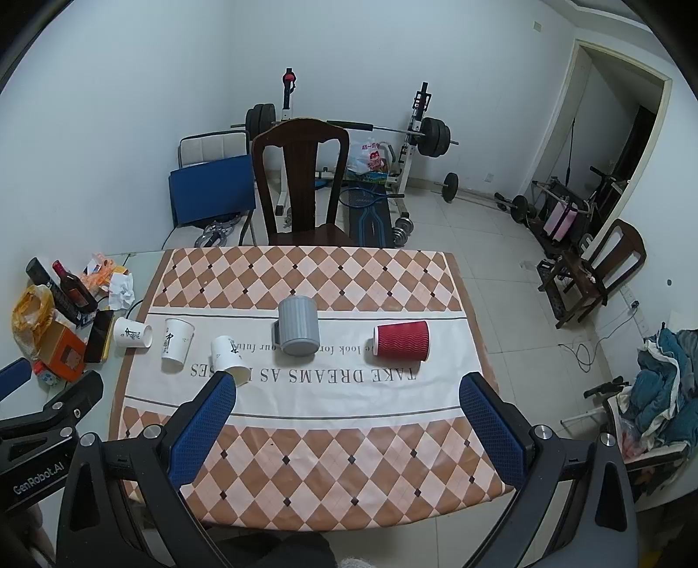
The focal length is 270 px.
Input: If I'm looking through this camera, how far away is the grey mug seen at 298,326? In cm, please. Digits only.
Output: 50.3
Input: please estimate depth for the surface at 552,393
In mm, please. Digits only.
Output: 1264
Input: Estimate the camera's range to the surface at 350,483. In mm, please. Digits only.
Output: 401
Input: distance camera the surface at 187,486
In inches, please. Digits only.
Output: 13.6
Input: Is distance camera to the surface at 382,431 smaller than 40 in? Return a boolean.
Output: true
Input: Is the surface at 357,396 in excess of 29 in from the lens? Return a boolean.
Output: false
